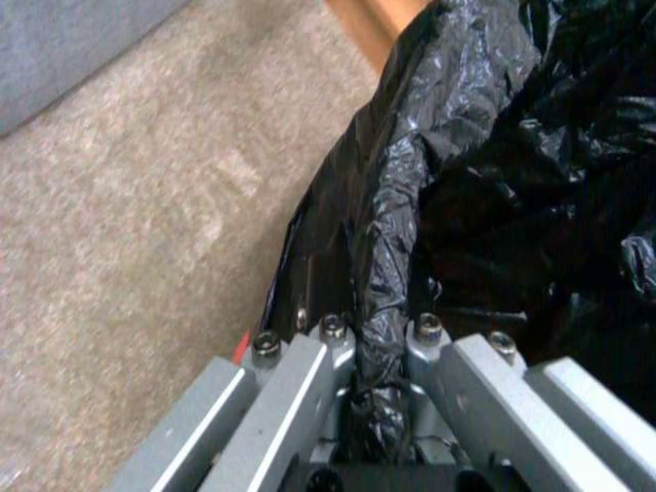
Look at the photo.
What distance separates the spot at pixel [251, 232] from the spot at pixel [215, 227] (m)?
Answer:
0.037 metres
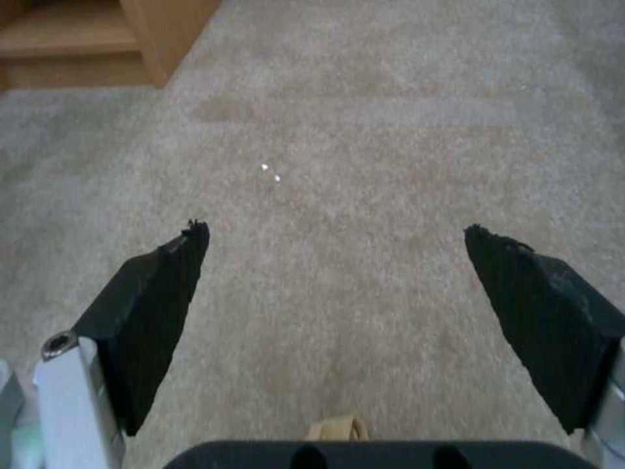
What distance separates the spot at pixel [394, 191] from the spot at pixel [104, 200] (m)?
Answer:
0.399 metres
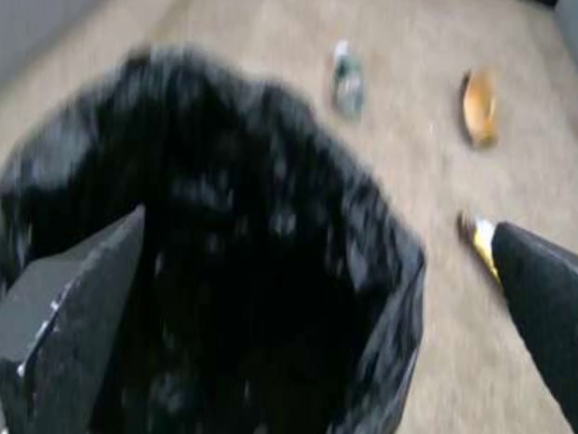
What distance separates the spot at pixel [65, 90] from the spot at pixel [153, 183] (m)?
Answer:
0.481 metres
